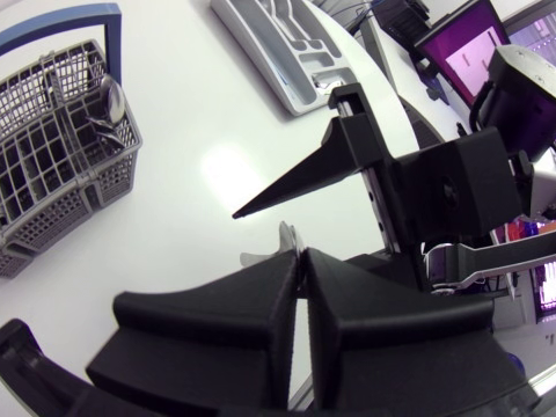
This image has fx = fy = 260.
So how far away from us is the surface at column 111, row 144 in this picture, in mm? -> 181 millimetres, roughly.
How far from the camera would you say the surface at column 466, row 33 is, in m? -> Close to 0.735 metres.
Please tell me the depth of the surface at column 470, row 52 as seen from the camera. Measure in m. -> The camera is 0.831 metres from the surface at column 470, row 52.
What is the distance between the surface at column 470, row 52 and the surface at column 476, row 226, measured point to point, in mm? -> Approximately 1336 millimetres.
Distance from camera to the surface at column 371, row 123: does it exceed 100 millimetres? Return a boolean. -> True
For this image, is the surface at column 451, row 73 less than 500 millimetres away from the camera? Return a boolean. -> False
